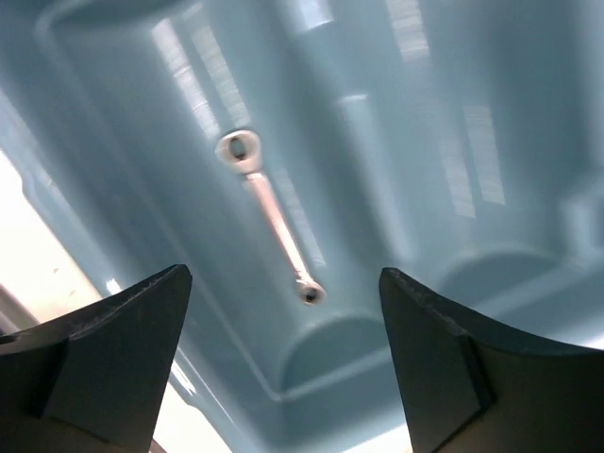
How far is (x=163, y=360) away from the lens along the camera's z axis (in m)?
0.123

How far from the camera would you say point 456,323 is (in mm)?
87

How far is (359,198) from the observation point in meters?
0.255

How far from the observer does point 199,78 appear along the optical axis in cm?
21.3

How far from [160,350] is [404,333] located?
7.9cm

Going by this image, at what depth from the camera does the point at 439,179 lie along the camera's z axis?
259 millimetres

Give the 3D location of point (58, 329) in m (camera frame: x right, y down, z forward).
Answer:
(-0.053, 0.022, 0.081)

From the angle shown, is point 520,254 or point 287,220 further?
point 520,254

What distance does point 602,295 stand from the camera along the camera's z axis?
228mm

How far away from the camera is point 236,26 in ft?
0.667

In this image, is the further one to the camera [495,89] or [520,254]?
[520,254]

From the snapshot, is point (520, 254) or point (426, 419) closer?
point (426, 419)

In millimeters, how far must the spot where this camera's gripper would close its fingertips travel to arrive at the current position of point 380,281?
40

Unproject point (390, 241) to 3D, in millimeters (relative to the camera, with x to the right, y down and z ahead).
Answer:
(67, 6, 270)

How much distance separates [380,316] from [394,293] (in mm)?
154

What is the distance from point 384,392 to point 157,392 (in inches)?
6.34

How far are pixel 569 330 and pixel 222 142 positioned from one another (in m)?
0.240

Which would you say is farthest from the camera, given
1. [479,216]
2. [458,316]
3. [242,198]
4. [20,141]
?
[479,216]

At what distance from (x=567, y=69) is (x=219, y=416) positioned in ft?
0.835

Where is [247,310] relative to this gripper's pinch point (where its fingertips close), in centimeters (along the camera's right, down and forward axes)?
(-3.2, 4.1, 12.2)

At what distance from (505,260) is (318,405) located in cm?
17.4

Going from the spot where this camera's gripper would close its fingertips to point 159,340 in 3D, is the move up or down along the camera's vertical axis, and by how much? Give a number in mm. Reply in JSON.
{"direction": "down", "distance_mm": 18}

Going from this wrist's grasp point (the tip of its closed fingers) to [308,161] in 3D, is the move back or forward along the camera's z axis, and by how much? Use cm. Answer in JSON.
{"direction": "forward", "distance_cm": 8.6}

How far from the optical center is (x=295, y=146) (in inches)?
9.12

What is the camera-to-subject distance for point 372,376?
245 millimetres

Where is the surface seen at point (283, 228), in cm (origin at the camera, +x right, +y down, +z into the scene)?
(-1.0, -0.2, 25.3)

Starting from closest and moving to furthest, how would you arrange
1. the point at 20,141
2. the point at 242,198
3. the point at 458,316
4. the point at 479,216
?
the point at 458,316 → the point at 20,141 → the point at 242,198 → the point at 479,216
